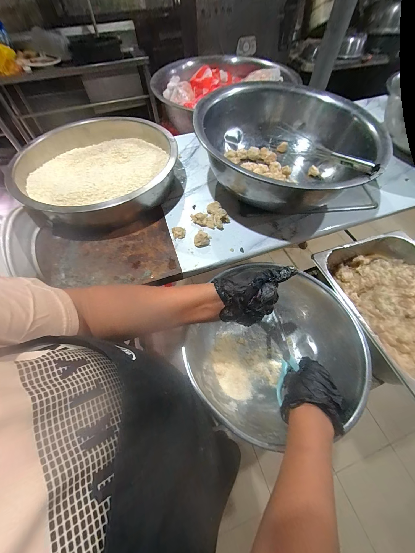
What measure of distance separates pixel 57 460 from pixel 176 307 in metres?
0.194

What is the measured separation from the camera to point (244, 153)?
0.574 metres

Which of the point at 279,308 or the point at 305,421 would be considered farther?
the point at 279,308

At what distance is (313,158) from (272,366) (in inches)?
21.64

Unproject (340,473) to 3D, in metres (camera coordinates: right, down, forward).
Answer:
(0.567, 0.839, 0.899)

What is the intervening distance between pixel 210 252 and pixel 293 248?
1.305 meters

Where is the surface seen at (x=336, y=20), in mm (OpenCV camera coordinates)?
(722, -1429, 1178)

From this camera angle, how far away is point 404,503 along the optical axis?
0.834 m

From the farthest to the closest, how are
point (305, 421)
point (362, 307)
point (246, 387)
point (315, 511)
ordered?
point (362, 307) → point (246, 387) → point (305, 421) → point (315, 511)

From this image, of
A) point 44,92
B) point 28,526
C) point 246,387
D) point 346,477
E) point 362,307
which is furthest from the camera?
point 44,92

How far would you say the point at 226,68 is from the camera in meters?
1.023

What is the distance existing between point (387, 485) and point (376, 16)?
119.70 inches

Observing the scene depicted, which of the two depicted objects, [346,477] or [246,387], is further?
[346,477]

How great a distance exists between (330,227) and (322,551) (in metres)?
0.494

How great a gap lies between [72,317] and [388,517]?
4.477 ft

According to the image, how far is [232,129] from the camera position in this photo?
58.3 cm

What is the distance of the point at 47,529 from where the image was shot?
0.116 m

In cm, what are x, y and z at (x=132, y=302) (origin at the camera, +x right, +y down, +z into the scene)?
(-10.5, 3.6, 29.4)

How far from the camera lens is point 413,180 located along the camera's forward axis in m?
0.558

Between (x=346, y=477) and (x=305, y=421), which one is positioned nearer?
(x=305, y=421)

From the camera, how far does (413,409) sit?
3.309 ft

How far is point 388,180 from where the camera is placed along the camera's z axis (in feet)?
1.804

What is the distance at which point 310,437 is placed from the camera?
0.262m
